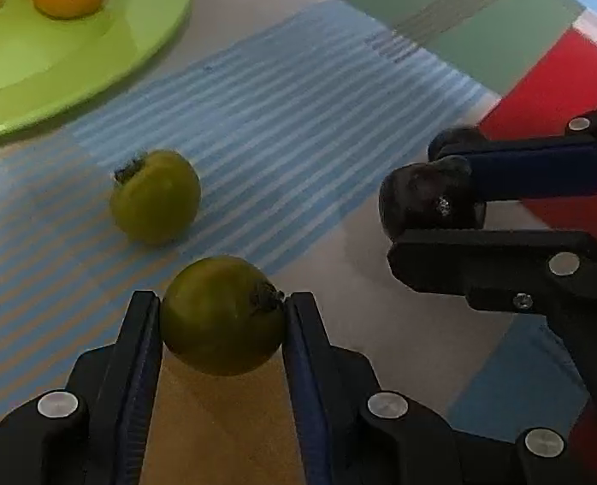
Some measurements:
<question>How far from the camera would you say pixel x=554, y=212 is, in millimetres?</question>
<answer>199</answer>
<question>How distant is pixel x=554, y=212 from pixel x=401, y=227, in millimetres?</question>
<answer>97</answer>
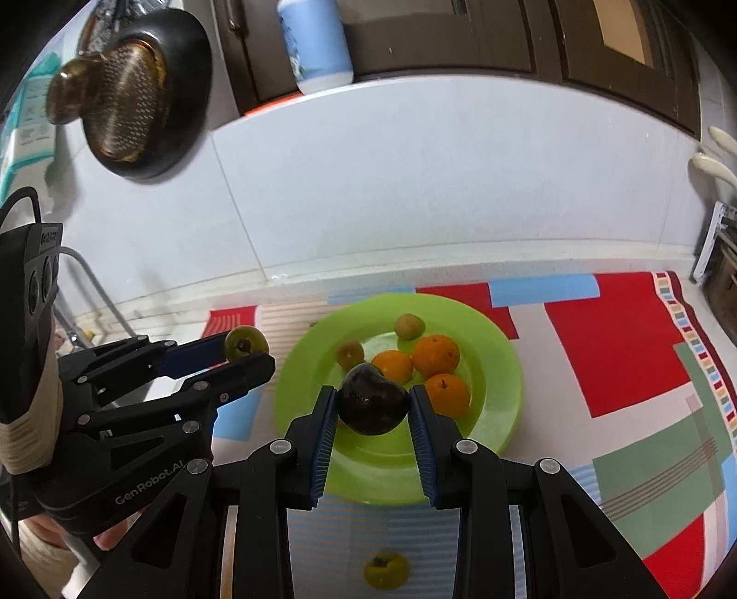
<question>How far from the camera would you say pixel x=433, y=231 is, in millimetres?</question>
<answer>297</answer>
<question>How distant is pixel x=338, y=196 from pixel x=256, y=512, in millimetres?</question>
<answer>282</answer>
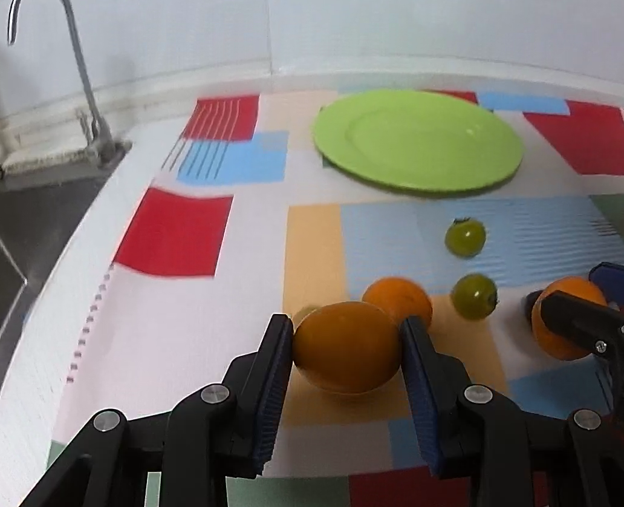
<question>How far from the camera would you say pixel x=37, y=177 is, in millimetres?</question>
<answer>429</answer>
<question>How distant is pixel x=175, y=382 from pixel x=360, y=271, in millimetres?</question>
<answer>140</answer>
